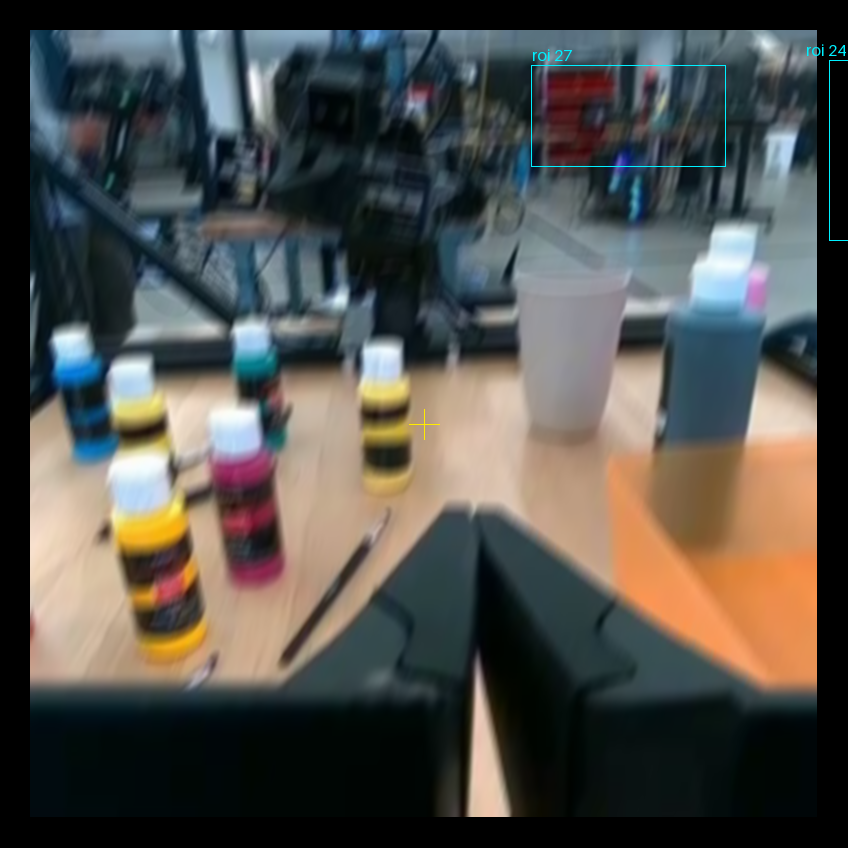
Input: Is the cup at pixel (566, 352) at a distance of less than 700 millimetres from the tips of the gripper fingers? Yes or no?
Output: yes
